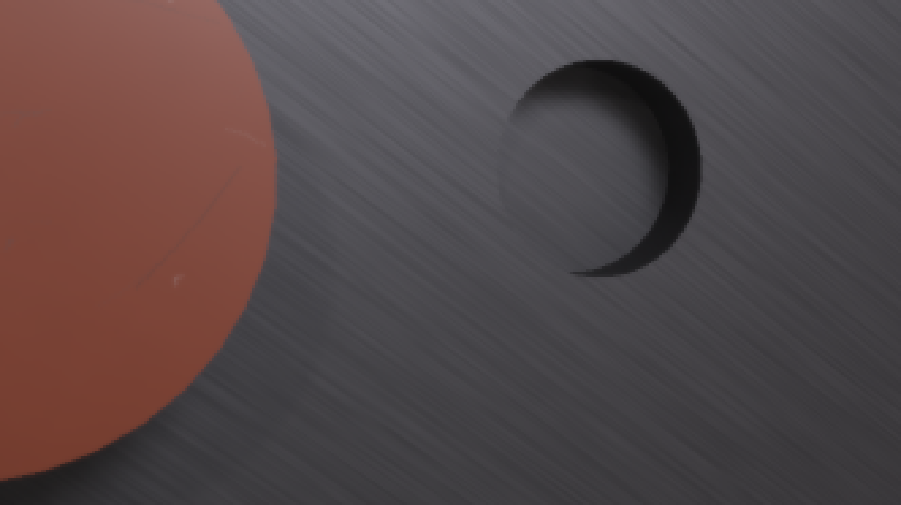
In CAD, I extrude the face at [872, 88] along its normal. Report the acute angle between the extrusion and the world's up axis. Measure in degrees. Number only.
0
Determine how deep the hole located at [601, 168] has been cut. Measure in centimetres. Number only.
0.9
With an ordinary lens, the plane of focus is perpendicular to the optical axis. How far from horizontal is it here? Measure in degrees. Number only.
15
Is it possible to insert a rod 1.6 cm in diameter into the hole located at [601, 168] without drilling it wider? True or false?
true
